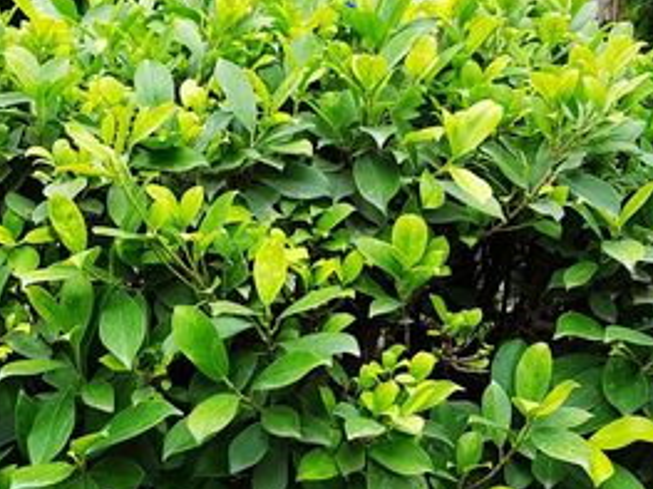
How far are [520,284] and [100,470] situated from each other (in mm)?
748

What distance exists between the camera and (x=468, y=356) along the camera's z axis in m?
1.77

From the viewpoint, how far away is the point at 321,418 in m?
1.49

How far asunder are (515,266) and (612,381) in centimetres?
33

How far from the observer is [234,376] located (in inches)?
57.2

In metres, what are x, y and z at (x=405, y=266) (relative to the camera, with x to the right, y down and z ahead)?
(0.10, 0.03, 1.53)

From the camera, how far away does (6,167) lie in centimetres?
163

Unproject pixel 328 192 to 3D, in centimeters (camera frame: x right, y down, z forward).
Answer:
(0, -7, 161)

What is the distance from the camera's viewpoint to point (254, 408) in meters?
1.45

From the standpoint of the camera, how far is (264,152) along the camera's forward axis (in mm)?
1587

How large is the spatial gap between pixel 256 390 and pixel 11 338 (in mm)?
307

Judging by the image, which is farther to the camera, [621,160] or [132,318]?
[621,160]

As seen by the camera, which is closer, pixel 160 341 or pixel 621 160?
pixel 160 341

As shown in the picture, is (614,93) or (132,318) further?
(614,93)

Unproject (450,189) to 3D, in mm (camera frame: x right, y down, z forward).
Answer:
(154, -69, 1574)

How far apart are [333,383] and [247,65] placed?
0.49m

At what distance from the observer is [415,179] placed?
163 centimetres

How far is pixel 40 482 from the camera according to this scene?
4.43 ft

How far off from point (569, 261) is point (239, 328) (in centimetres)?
56

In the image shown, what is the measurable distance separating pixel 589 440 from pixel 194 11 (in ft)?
2.74

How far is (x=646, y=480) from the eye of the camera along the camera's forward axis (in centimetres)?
173
